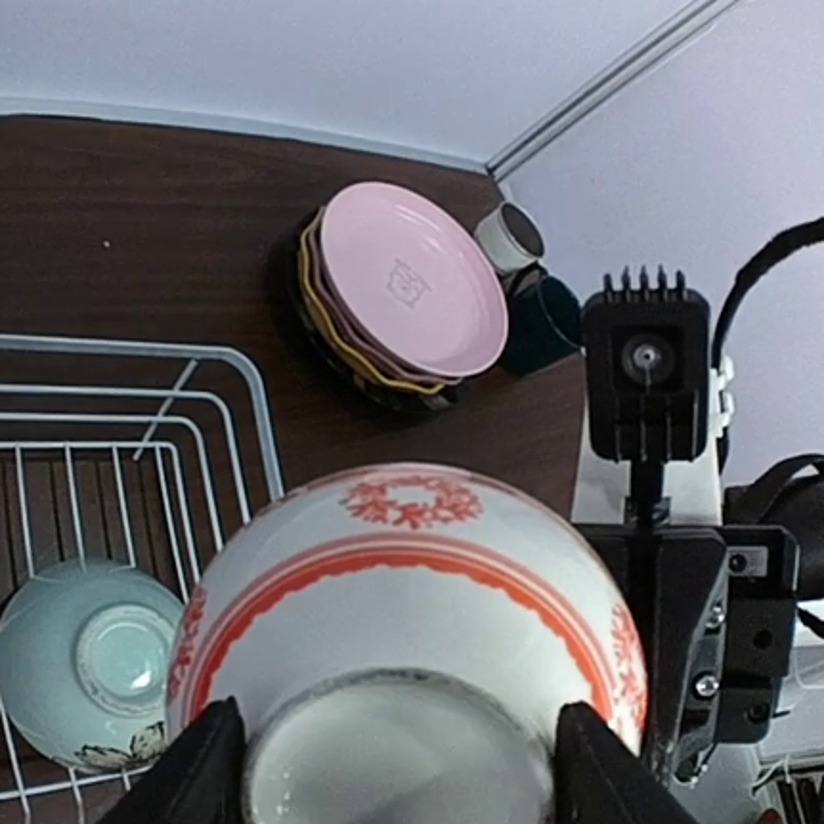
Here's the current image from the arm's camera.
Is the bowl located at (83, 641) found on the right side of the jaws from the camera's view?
No.
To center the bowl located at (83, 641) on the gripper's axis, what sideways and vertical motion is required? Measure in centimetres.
Left 14.1 cm, then down 11.5 cm.
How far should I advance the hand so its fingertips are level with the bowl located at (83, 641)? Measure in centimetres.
About 12.3 cm.
